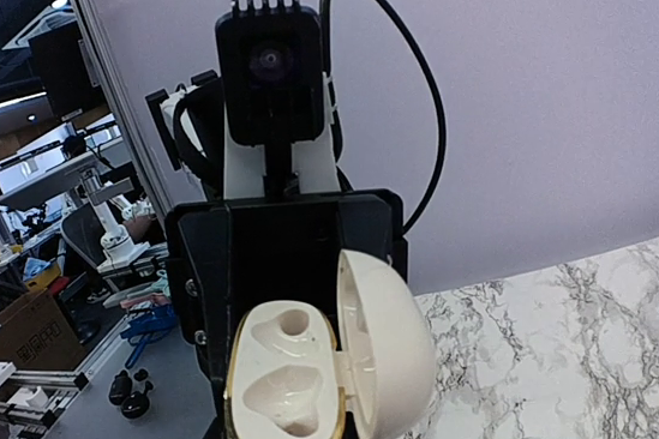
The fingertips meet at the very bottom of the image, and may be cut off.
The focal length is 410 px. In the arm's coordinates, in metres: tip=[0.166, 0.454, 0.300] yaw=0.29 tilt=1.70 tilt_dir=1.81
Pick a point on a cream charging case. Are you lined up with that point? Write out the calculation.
Cream charging case: pixel (293, 388)
Where the gripper would land, going straight down: (286, 432)
Error right in the picture ≈ 0.009 m
Error up in the picture ≈ -0.011 m (as if seen from straight overhead; perspective puts the point's pixel above the landing spot)
Picture right, in the arm's axes = (cos(yaw), sin(yaw)) = (cos(0.29), sin(0.29)) = (0.958, 0.286)
Picture up, in the arm's axes = (-sin(yaw), cos(yaw)) = (-0.286, 0.958)
Move = error right × picture right + error up × picture up = 0.009 × (0.958, 0.286) + (-0.011) × (-0.286, 0.958) = (0.012, -0.008) m
Target = tip + move = (0.166, 0.454) + (0.012, -0.008) = (0.178, 0.446) m
Length of the move = √(0.012² + (-0.008)²) = 0.014 m
Lined up (within 0.02 m)? 0.014 < 0.02, so yes
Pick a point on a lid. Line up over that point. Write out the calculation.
Lid: pixel (385, 338)
Where the gripper would land, going straight down: (286, 432)
Error right in the picture ≈ 0.028 m
Error up in the picture ≈ -0.011 m (as if seen from straight overhead; perspective puts the point's pixel above the landing spot)
Picture right, in the arm's axes = (cos(yaw), sin(yaw)) = (cos(0.29), sin(0.29)) = (0.958, 0.286)
Picture up, in the arm's axes = (-sin(yaw), cos(yaw)) = (-0.286, 0.958)
Move = error right × picture right + error up × picture up = 0.028 × (0.958, 0.286) + (-0.011) × (-0.286, 0.958) = (0.030, -0.003) m
Target = tip + move = (0.166, 0.454) + (0.030, -0.003) = (0.196, 0.451) m
Length of the move = √(0.030² + (-0.003)²) = 0.030 m
Lined up already (within 0.02 m)? 0.030 ≥ 0.02, so no
